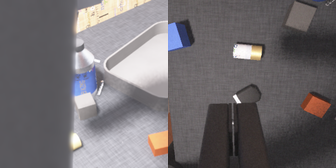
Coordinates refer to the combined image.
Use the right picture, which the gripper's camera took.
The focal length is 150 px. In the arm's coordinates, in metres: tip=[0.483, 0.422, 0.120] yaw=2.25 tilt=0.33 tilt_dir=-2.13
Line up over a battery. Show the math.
Battery: pixel (247, 52)
Going straight down, the gripper lands at: (243, 65)
Error right in the image ≈ 0.009 m
Error up in the image ≈ 0.027 m
Image right, in the arm's axes = (cos(yaw), sin(yaw)) = (cos(2.25), sin(2.25)) = (-0.628, 0.778)
Image up, in the arm's axes = (-sin(yaw), cos(yaw)) = (-0.778, -0.628)
Move = error right · image right + error up · image up = 0.009 · (-0.628, 0.778) + 0.027 · (-0.778, -0.628) = (-0.027, -0.010) m
Target = tip + move = (0.483, 0.422) + (-0.027, -0.010) = (0.456, 0.412) m
Length of the move = √((-0.027)² + (-0.010)²) = 0.029 m
Lined up to begin with (within 0.02 m)? 0.029 ≥ 0.02, so no
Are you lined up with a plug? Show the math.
Plug: pixel (247, 95)
Going straight down, the gripper lands at: (243, 65)
Error right in the image ≈ 0.008 m
Error up in the image ≈ -0.058 m
Image right, in the arm's axes = (cos(yaw), sin(yaw)) = (cos(2.25), sin(2.25)) = (-0.628, 0.778)
Image up, in the arm's axes = (-sin(yaw), cos(yaw)) = (-0.778, -0.628)
Move = error right · image right + error up · image up = 0.008 · (-0.628, 0.778) + (-0.058) · (-0.778, -0.628) = (0.040, 0.043) m
Target = tip + move = (0.483, 0.422) + (0.040, 0.043) = (0.523, 0.465) m
Length of the move = √(0.040² + 0.043²) = 0.059 m
Lined up (within 0.02 m)? 0.059 ≥ 0.02, so no
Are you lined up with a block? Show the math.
Block: pixel (298, 17)
Going straight down, the gripper lands at: (243, 65)
Error right in the image ≈ 0.087 m
Error up in the image ≈ 0.079 m
Image right, in the arm's axes = (cos(yaw), sin(yaw)) = (cos(2.25), sin(2.25)) = (-0.628, 0.778)
Image up, in the arm's axes = (-sin(yaw), cos(yaw)) = (-0.778, -0.628)
Move = error right · image right + error up · image up = 0.087 · (-0.628, 0.778) + 0.079 · (-0.778, -0.628) = (-0.116, 0.018) m
Target = tip + move = (0.483, 0.422) + (-0.116, 0.018) = (0.367, 0.440) m
Length of the move = √((-0.116)² + 0.018²) = 0.117 m
Lined up (within 0.02 m)? 0.117 ≥ 0.02, so no
